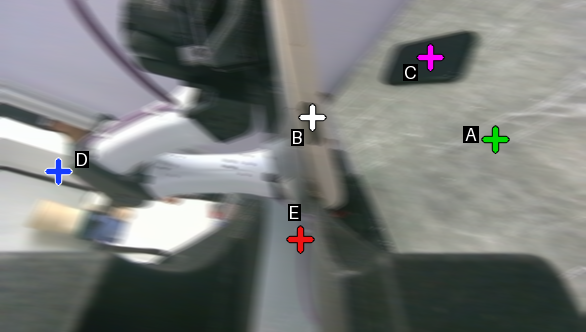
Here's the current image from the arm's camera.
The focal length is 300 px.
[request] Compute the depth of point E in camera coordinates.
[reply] 596 mm
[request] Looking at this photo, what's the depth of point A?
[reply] 349 mm
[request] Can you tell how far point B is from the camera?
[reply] 122 mm
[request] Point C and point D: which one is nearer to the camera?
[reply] point C
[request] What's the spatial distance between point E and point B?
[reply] 502 mm
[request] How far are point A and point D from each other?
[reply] 3435 mm
